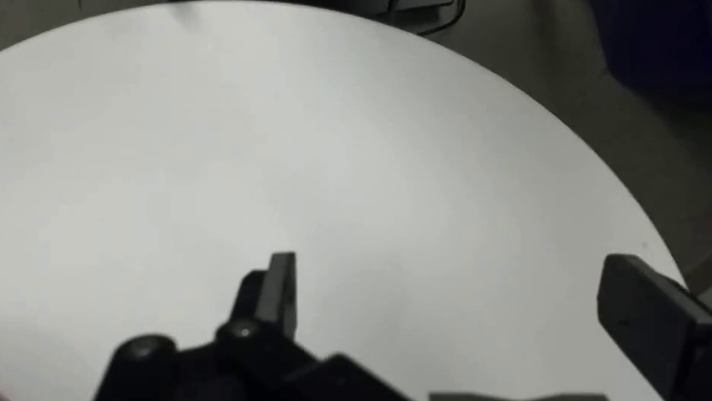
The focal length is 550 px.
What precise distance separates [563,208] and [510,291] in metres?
0.09

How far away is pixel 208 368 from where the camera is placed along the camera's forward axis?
0.360ft

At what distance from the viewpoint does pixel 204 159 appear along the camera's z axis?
0.47 metres

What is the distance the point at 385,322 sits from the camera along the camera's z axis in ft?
1.61

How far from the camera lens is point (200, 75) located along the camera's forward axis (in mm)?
470

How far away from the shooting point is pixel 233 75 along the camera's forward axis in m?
0.47

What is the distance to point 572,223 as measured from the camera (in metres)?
0.49

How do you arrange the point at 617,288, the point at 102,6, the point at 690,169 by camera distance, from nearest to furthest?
the point at 617,288 < the point at 102,6 < the point at 690,169

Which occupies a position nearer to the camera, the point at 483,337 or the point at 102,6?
the point at 483,337

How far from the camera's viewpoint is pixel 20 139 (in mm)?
468

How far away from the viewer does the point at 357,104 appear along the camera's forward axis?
47.4cm

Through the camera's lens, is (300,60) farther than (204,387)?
Yes

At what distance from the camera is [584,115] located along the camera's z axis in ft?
4.61

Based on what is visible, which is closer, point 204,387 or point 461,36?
point 204,387

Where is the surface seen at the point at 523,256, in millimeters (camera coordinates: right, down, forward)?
(147, 49, 490)

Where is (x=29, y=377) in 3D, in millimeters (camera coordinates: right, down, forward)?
(-293, 159, 487)

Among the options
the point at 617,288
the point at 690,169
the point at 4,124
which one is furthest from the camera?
the point at 690,169

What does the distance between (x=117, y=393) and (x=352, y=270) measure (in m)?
0.39

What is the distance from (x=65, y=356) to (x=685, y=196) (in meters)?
1.46

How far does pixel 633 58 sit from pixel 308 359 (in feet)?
4.53

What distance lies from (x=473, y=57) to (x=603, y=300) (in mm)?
1292

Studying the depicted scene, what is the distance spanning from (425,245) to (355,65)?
0.545 ft

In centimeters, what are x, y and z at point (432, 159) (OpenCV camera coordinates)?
(6.6, -3.5, 47.9)
